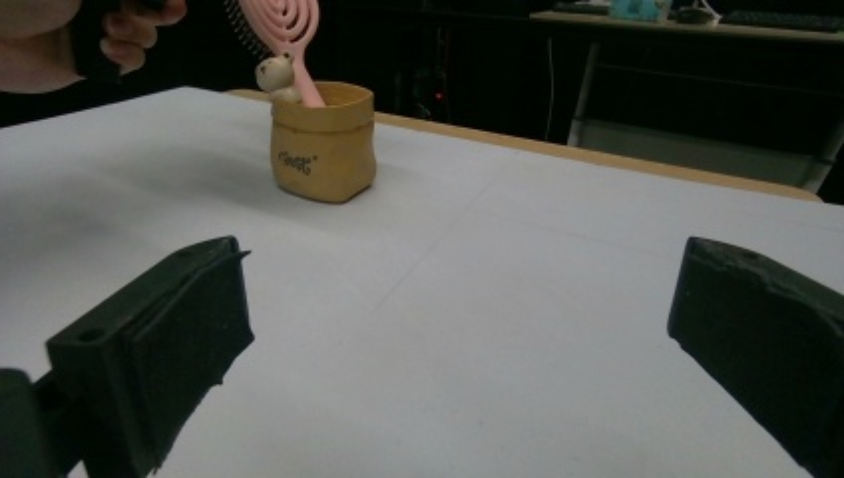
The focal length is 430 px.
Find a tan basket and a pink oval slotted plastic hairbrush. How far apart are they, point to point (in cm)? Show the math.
Tan basket: pixel (321, 144), depth: about 31.2 cm
Pink oval slotted plastic hairbrush: pixel (283, 20), depth: about 31.3 cm
Gap across the image: about 9.5 cm
Depth gap = 31.3 - 31.2 = 0.1 cm
Total distance = sqrt(gap across the image^2 + depth gap^2) = sqrt(9.5^2 + 0.1^2) = 9.5 cm
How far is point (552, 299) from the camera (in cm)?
24.5
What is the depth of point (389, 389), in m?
0.19
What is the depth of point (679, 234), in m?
0.31
